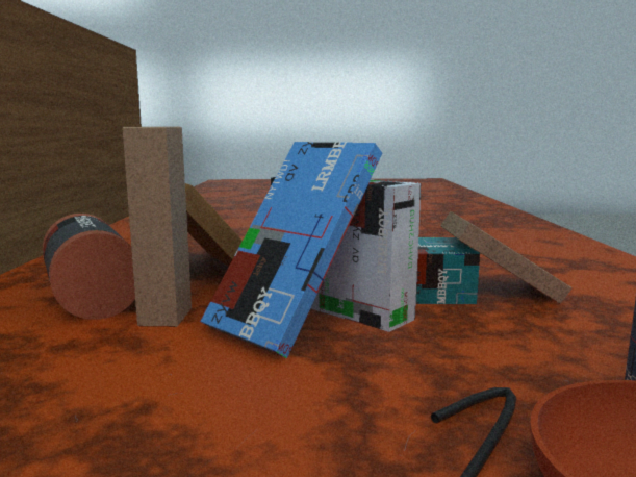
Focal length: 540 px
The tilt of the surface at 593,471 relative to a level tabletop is 0 degrees.
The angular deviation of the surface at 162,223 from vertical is 0 degrees.
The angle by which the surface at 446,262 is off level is 90 degrees.
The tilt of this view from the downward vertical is 79 degrees.
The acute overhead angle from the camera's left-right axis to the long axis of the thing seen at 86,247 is 60 degrees.
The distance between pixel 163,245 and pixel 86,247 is 64 mm.
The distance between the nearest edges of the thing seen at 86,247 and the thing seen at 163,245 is 5 mm.
